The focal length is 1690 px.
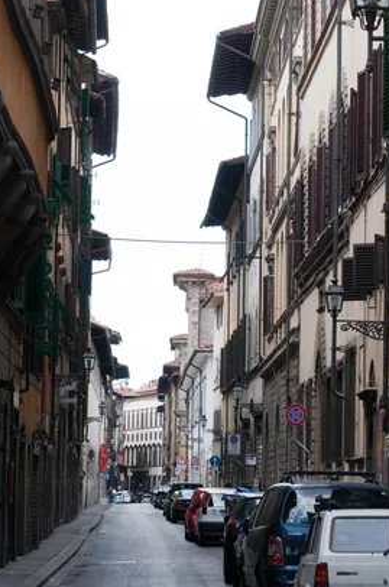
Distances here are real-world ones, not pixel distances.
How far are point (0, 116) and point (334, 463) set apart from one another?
23395 millimetres

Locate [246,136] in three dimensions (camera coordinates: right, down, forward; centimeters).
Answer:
(219, -661, 7118)

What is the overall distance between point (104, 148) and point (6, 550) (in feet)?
134

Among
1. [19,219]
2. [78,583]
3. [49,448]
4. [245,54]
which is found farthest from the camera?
[245,54]

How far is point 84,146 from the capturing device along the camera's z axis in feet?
199

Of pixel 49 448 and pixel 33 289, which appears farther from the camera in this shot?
pixel 49 448

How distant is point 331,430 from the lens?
129 feet

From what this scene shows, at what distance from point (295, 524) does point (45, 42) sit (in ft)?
45.4

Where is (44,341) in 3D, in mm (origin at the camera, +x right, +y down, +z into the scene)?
(-3286, 1059, 36942)

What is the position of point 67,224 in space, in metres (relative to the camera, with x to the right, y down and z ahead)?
(-3.77, -2.03, 50.14)

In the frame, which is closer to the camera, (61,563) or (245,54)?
(61,563)

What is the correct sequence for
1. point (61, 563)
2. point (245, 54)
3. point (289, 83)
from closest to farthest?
point (61, 563) → point (289, 83) → point (245, 54)

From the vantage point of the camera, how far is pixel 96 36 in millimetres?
53281

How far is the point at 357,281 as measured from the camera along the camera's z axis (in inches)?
1225

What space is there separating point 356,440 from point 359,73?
25.0 ft

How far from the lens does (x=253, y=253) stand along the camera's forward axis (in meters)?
67.7

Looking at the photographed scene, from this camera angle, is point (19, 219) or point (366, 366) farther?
point (366, 366)

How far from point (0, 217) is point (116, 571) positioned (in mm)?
14094

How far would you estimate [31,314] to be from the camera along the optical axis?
32074mm

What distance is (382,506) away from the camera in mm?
18712

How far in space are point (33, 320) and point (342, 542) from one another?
19.9 meters

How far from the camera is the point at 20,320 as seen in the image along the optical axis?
33047 mm

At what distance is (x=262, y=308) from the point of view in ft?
205
